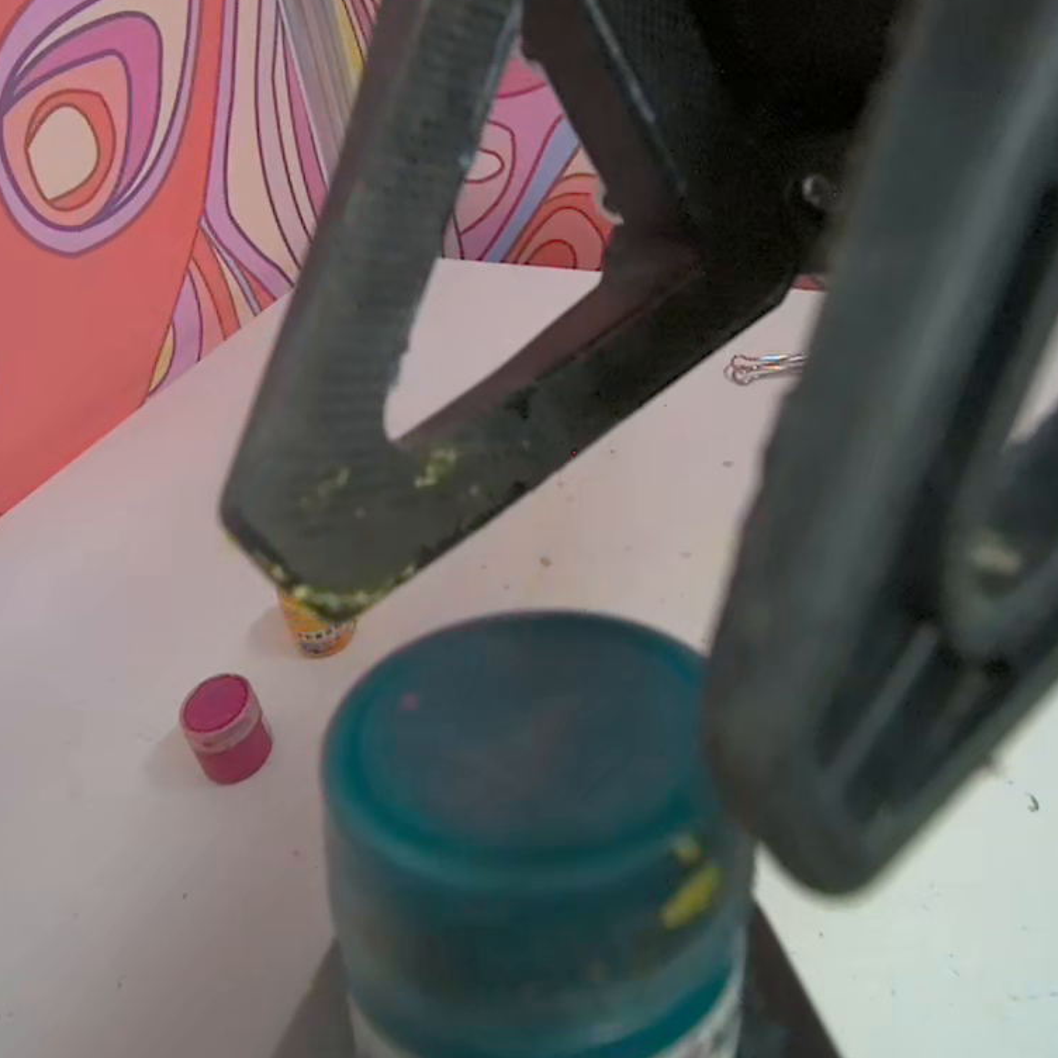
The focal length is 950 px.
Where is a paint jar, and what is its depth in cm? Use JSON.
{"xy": [532, 947], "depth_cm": 6.0}
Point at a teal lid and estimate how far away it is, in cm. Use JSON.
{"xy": [519, 740], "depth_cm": 7.2}
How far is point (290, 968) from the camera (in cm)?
36.0
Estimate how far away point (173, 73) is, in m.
0.746
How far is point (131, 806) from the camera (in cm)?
43.1
